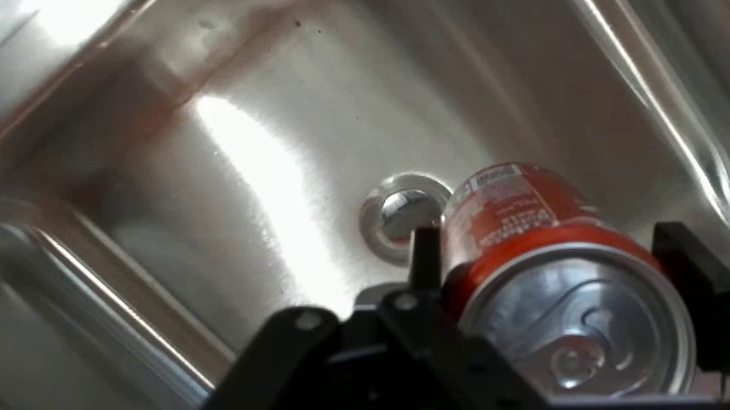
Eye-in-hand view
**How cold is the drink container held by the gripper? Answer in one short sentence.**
I can't tell its temperature from the photo.

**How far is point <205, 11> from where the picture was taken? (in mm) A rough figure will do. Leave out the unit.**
351

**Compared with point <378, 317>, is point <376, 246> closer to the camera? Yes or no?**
no

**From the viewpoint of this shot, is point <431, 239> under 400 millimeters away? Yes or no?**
yes

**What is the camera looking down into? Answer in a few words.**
A shiny metal sink

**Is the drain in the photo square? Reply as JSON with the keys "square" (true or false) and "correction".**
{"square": false, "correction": "The drain is round."}

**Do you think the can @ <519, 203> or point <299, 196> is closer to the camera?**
can @ <519, 203>

